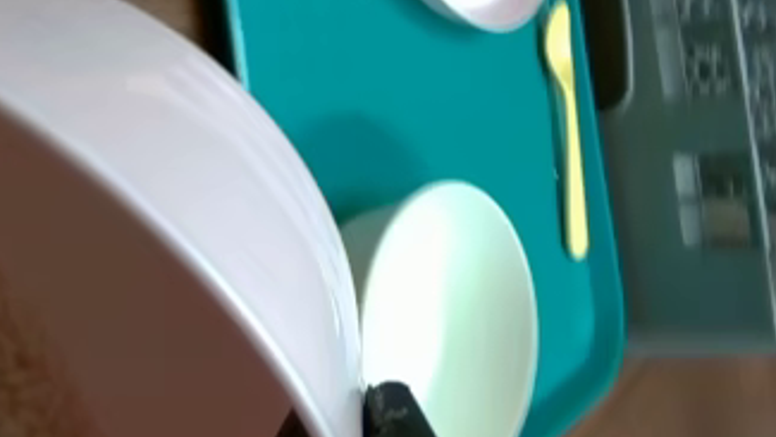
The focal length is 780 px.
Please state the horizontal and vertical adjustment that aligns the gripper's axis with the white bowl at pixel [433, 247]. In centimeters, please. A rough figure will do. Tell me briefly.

You'd move 3 cm to the right and 10 cm down.

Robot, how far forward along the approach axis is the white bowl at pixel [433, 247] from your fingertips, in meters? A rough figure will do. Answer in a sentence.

Only counting the approach direction, the white bowl at pixel [433, 247] is forward of the fingertip plane by 0.19 m.

